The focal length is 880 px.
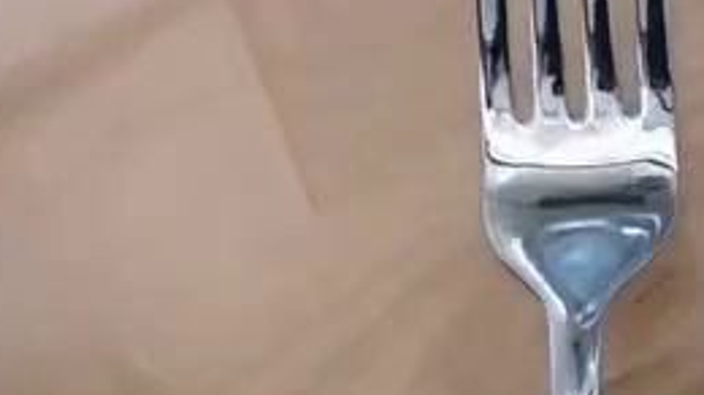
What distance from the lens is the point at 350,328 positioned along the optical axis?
151mm

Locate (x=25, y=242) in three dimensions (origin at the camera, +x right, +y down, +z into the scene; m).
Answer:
(-0.063, 0.010, 0.184)

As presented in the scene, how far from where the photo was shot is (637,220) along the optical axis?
0.364 ft

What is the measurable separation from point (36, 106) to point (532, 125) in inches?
4.39

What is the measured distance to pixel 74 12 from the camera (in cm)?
19.1

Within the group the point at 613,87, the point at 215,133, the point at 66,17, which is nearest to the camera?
the point at 613,87

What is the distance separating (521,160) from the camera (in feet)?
0.385

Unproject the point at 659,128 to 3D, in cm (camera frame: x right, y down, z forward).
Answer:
(4.1, -0.9, 11.5)

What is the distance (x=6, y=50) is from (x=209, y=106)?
5.1 centimetres

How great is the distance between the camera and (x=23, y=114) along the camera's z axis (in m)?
0.191

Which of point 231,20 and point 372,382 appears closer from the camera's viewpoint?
point 372,382

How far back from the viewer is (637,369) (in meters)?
0.129

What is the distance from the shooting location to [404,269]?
149mm

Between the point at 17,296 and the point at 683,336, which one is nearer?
the point at 683,336

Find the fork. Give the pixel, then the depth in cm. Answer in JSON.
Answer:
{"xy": [567, 182], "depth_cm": 11.5}

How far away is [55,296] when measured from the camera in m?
0.179

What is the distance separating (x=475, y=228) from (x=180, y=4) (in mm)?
75
